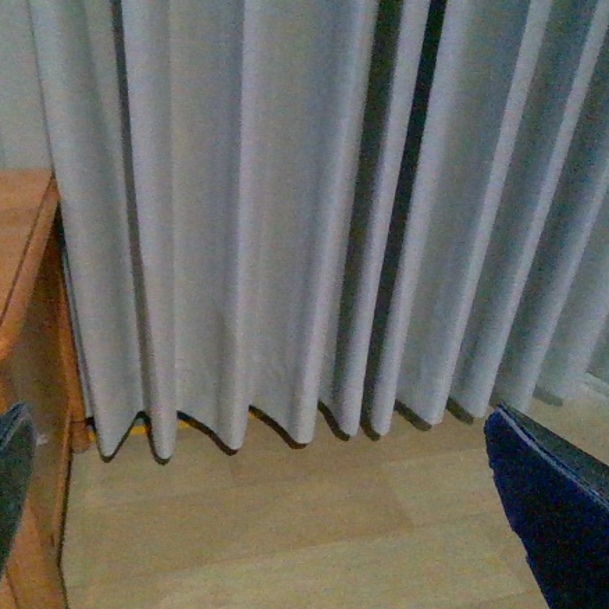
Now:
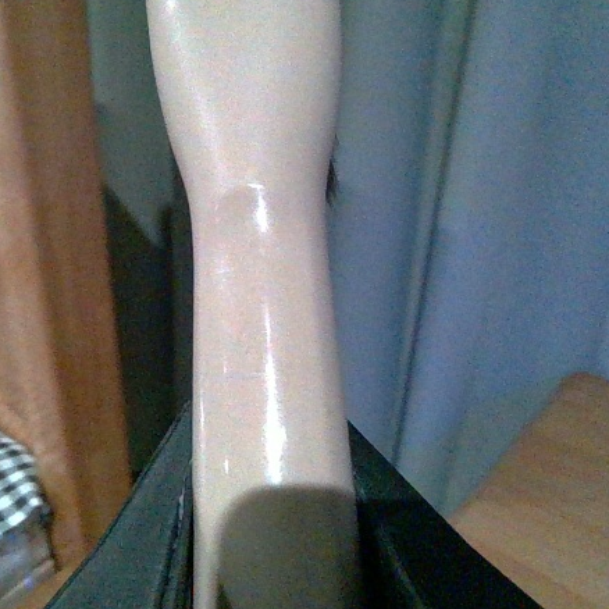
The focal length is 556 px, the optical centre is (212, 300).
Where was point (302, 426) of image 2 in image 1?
moved
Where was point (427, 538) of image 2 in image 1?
on the gripper
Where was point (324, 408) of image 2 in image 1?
moved
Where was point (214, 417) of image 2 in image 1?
moved
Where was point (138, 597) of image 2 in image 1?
on the gripper
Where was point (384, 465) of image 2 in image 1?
on the gripper
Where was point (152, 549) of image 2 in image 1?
on the gripper
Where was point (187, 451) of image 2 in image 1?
on the gripper
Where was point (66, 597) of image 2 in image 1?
on the gripper
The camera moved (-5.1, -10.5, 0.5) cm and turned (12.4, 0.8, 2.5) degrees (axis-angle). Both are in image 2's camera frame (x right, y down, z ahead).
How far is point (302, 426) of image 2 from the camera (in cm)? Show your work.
Same point in image 1: it moved, so can't triangulate
Depth ≈ 7.5 cm
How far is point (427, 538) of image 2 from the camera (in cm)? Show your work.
Same point in image 1: it moves with the camera, so can't triangulate
Depth ≈ 6.6 cm
